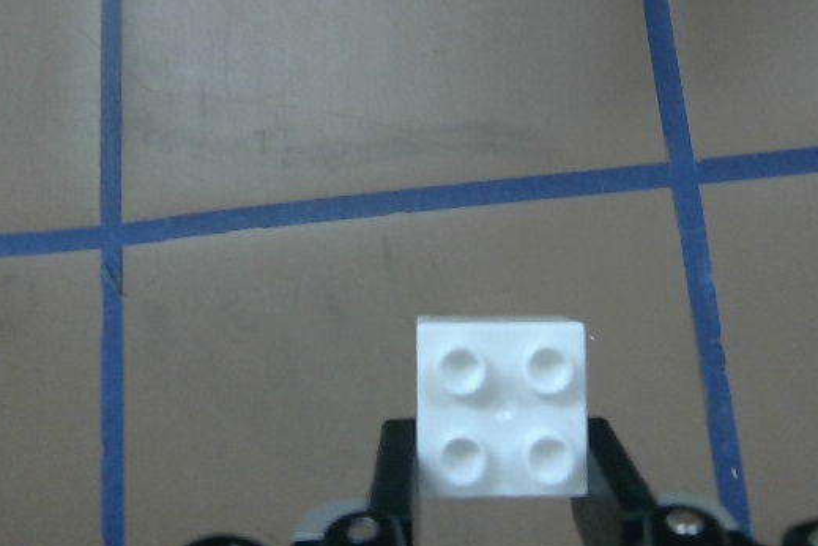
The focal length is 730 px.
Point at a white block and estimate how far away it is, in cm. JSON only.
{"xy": [500, 418], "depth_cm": 13.6}
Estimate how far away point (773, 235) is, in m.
0.27
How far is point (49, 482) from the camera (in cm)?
29.8
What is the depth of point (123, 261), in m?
0.31
